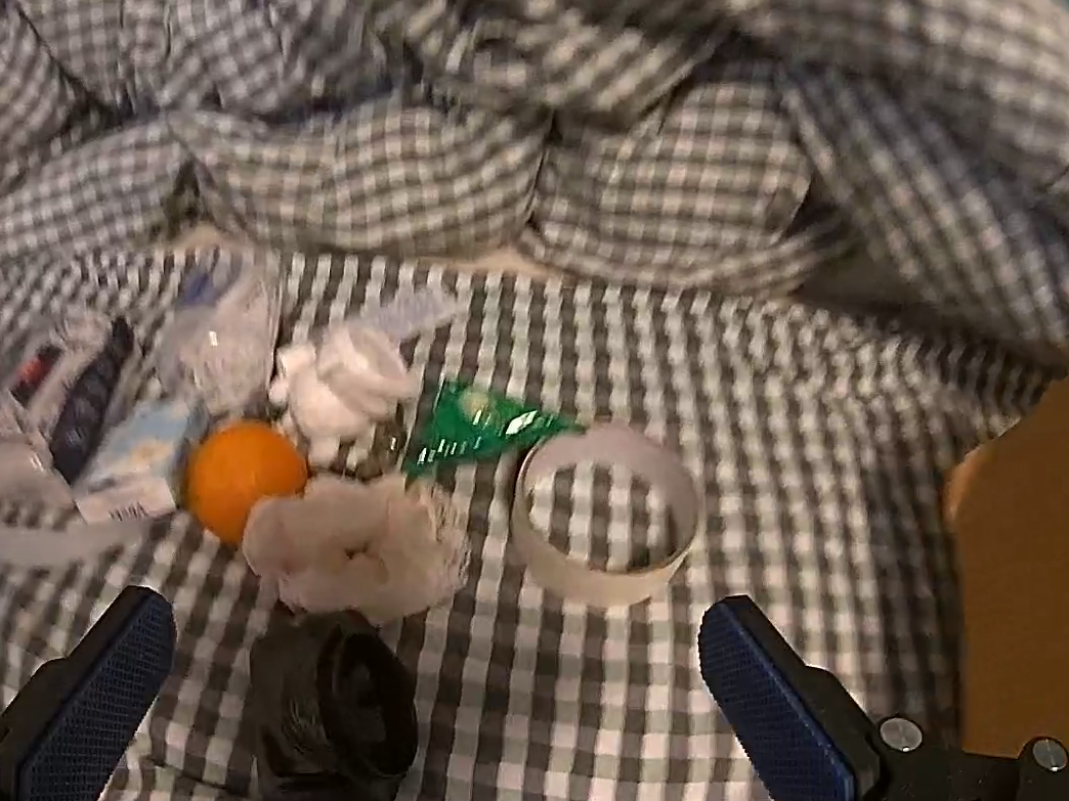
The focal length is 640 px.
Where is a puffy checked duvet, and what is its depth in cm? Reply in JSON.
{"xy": [671, 42], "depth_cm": 30.3}
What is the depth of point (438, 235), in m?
0.395
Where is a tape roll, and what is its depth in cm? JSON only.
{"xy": [607, 443], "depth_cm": 29.6}
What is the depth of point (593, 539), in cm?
27.9
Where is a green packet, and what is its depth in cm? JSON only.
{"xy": [471, 420], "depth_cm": 28.1}
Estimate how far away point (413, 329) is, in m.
0.368
